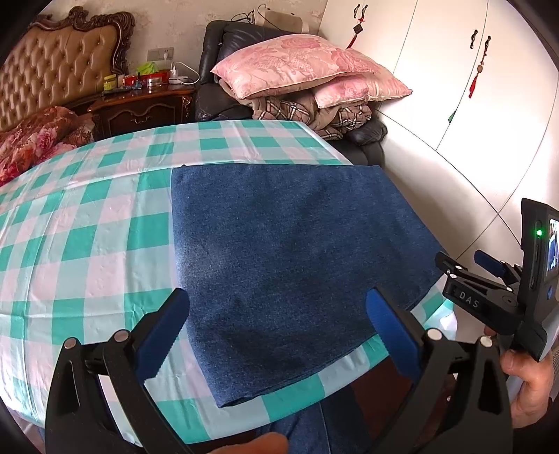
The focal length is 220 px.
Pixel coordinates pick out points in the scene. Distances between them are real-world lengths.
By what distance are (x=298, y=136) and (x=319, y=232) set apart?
352 mm

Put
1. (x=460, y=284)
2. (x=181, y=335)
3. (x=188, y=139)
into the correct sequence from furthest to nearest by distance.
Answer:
1. (x=188, y=139)
2. (x=181, y=335)
3. (x=460, y=284)

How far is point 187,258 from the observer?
195mm

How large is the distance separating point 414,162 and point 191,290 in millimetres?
1051

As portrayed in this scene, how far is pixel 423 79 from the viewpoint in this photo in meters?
0.639

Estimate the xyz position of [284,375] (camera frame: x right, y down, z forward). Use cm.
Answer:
(0.4, 10.0, 12.4)

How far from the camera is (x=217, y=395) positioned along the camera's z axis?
0.373 feet

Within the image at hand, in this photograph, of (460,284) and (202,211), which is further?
(202,211)

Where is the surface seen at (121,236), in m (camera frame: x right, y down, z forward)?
(-0.197, 0.008, 0.219)

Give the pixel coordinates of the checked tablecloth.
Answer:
(87, 244)

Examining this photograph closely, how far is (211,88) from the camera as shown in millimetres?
813

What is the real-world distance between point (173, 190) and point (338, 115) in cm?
78.6

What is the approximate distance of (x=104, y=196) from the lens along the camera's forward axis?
256 mm

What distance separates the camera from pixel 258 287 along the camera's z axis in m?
0.185

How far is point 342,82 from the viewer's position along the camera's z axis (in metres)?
0.699

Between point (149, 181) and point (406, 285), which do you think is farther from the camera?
point (149, 181)

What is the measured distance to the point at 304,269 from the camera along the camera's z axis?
0.205m

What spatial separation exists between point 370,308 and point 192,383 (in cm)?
15.5
